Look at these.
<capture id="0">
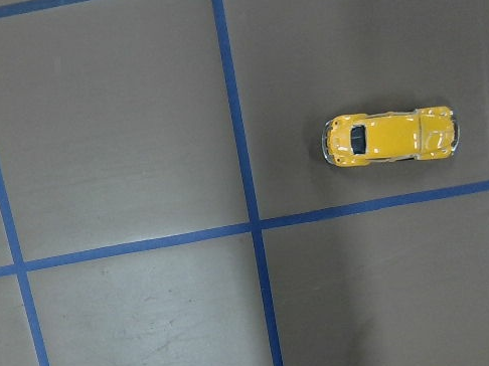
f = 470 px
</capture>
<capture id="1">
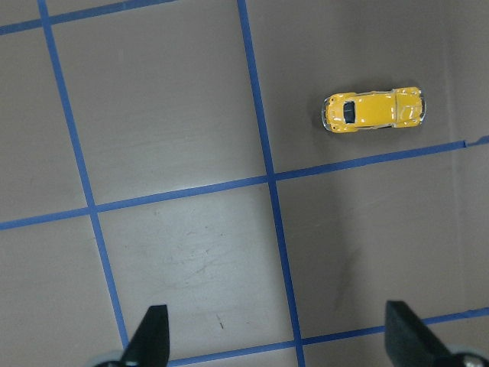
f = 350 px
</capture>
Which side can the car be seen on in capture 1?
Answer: Right.
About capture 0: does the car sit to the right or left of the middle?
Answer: Right.
